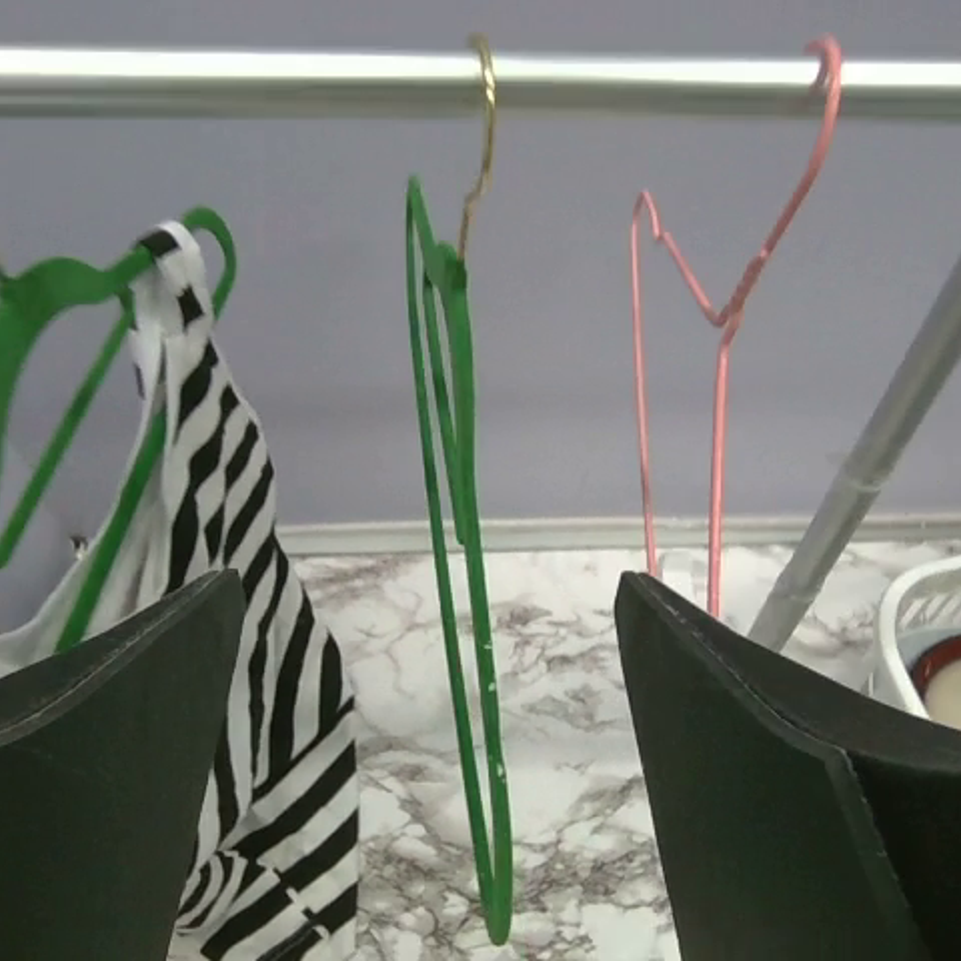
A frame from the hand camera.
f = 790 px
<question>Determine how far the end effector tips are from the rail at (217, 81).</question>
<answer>The rail at (217, 81) is 0.169 m away.</answer>
